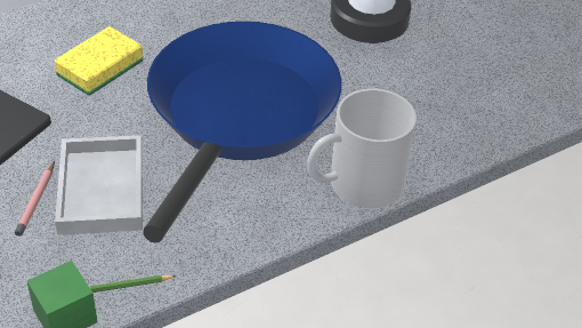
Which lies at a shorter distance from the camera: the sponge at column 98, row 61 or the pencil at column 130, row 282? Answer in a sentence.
Between the sponge at column 98, row 61 and the pencil at column 130, row 282, the one that comes first in depth is the pencil.
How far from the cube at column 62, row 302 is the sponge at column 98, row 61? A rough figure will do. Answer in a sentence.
The vector from the sponge at column 98, row 61 to the cube at column 62, row 302 has a length of 0.4 m.
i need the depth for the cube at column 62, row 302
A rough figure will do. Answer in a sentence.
The cube at column 62, row 302 has a depth from the camera of 1.0 m.
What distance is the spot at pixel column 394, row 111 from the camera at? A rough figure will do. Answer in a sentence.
Judging by eye, the spot at pixel column 394, row 111 is 1.1 m from the camera.
